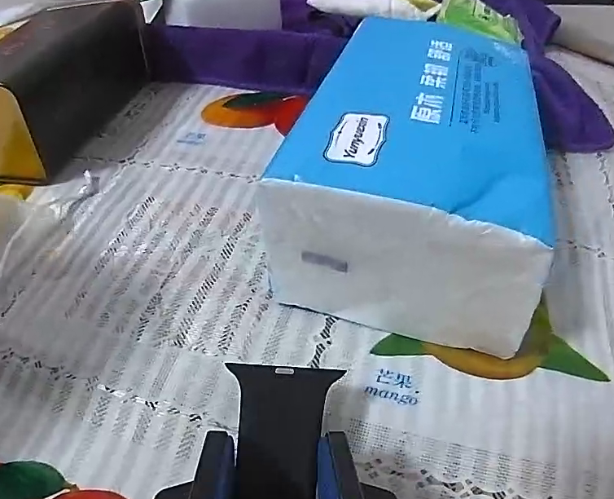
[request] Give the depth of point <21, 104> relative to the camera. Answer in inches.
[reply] 8.0 inches.
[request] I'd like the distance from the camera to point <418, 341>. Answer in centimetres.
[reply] 16.6 centimetres.
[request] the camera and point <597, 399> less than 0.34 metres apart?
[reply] Yes.
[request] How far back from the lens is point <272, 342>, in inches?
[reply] 6.5 inches.
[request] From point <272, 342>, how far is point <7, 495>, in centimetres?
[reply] 10.2 centimetres.
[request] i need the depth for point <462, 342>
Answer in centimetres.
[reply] 16.1 centimetres.
